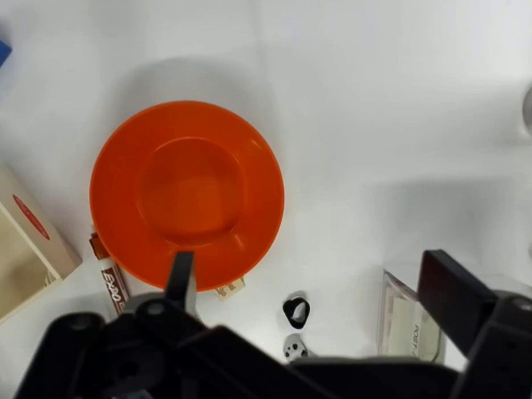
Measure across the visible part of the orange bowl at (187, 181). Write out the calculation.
Actual span ≈ 17.6 cm
Edge pixels: (90, 186), (283, 203)
Apparent span = √((283 − 90)² + (203 − 186)²) = 194 px
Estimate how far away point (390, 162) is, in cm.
44.2
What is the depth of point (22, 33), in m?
0.41
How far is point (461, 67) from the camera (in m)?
0.43
